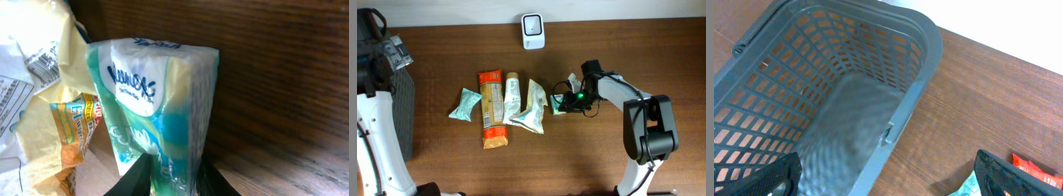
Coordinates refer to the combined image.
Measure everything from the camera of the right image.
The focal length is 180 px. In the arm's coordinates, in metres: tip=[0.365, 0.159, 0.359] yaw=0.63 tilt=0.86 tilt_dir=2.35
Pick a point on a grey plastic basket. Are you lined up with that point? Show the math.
Grey plastic basket: at (924, 71)
Going straight down, the gripper lands at: (913, 170)
Error right in the image ≈ 0.028 m
Error up in the image ≈ 0.107 m
Image right, in the arm's axes = (cos(yaw), sin(yaw)) = (cos(0.63), sin(0.63)) = (0.808, 0.589)
Image up, in the arm's axes = (-sin(yaw), cos(yaw)) = (-0.589, 0.808)
Move = error right × image right + error up × image up = 0.028 × (0.808, 0.589) + 0.107 × (-0.589, 0.808) = (-0.040, 0.103) m
Goal = tip + move = (0.365, 0.159) + (-0.040, 0.103) = (0.325, 0.262) m
Distance to move = √((-0.040)² + 0.103²) = 0.110 m
Lined up (within 0.02 m)? 0.110 ≥ 0.02, so no
